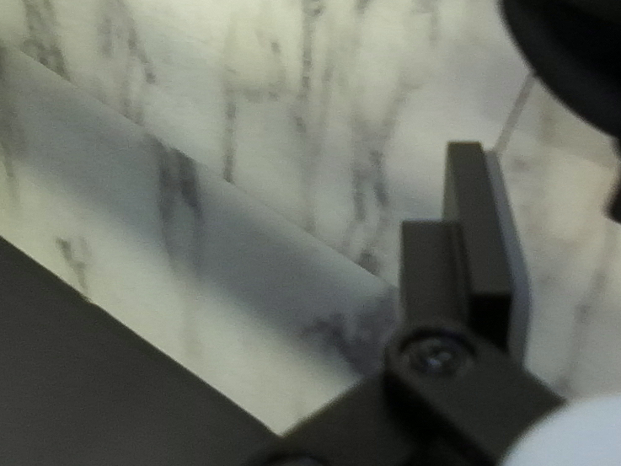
Measured from the camera, the closer of the point at (24,113) and the point at (390,296) is the point at (390,296).
Looking through the camera, the point at (222,166) is about 40.9 centimetres away.
Comparing how far the point at (519,396) and the point at (244,84) are from the camera, the nearer is the point at (519,396).
The distance from the point at (24,113) to the point at (222,166) is 12.4 centimetres.
Relative to the camera, the point at (386,99) sits at a depth of 33.8 centimetres.
In camera coordinates, the point at (96,448) has a depth of 51.5 centimetres.
